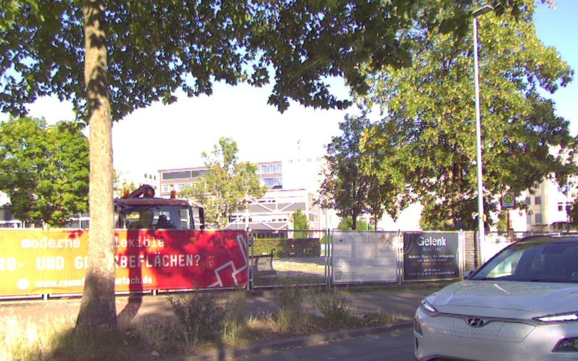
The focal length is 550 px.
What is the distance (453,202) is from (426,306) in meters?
18.7

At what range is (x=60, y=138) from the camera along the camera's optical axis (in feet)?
101

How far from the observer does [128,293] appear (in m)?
13.5

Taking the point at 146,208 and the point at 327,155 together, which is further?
the point at 327,155

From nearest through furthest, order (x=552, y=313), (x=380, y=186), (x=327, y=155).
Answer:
(x=552, y=313)
(x=380, y=186)
(x=327, y=155)

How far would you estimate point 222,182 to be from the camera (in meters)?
35.6

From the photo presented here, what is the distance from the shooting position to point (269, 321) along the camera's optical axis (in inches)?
361

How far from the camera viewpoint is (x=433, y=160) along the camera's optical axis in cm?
2174

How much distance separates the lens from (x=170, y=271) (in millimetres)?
13049

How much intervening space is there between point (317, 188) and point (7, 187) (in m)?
17.9

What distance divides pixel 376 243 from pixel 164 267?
6.50m

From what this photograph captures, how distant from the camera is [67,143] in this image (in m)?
31.2

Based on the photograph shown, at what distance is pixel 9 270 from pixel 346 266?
8988 millimetres

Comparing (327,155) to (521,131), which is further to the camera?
(327,155)

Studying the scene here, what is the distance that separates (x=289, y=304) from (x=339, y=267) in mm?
6846

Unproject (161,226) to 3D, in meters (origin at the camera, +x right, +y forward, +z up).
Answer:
(-3.10, 13.03, -1.06)

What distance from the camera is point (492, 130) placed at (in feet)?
70.8

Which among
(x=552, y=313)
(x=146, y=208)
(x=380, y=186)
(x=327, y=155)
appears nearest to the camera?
(x=552, y=313)

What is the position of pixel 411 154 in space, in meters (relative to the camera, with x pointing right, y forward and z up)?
(4.51, 21.60, 0.92)

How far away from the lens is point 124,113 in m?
12.6

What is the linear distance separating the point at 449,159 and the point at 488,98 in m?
2.40

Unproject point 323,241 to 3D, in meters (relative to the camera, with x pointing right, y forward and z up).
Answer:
(0.93, 15.50, -1.66)

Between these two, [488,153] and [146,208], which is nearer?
[146,208]
